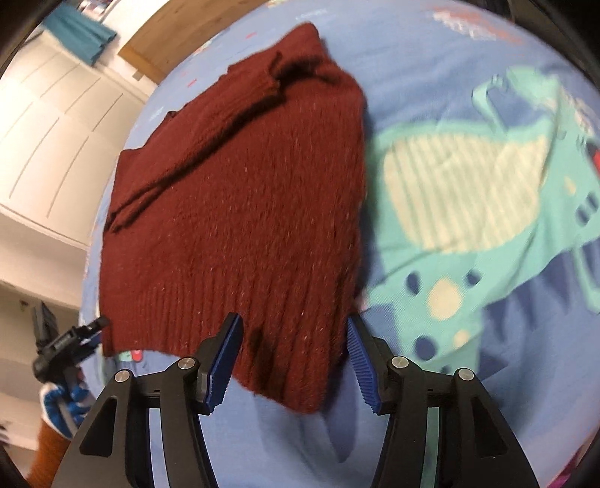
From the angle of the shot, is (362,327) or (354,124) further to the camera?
(354,124)

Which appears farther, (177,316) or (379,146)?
(177,316)

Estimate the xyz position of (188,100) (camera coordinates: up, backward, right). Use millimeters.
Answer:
(374, -431, -258)

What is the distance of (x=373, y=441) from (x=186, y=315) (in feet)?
0.544

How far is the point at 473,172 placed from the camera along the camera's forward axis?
112 millimetres

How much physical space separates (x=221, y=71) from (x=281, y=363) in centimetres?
59.7

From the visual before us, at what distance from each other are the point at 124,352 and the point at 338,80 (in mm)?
396

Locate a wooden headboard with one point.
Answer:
(180,41)

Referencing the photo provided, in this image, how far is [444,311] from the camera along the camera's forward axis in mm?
107

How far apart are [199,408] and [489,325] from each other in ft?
0.469

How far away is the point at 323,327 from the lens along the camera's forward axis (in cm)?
12.4

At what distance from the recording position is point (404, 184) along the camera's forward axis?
13.5cm

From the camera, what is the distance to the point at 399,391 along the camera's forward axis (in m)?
0.063

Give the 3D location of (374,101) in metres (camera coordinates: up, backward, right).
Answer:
(0.134, -0.163, 0.069)

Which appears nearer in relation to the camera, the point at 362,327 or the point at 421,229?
the point at 362,327

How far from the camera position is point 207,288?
0.545 feet

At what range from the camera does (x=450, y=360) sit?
0.319 ft

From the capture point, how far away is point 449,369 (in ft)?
0.315
